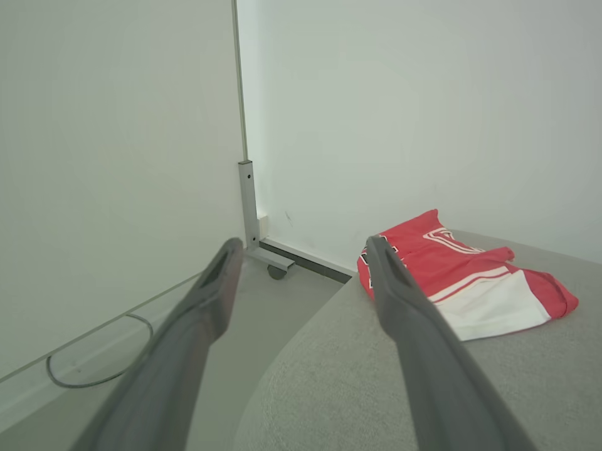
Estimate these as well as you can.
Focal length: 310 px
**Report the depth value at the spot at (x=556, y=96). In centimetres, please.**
54.7 centimetres

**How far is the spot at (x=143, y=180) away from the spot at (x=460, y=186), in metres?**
0.724 metres

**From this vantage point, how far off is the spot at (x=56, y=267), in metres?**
0.577 metres

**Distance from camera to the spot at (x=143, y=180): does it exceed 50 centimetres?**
yes

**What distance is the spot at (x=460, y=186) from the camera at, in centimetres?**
68.5 centimetres

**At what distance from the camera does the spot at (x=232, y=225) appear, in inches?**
37.4 inches

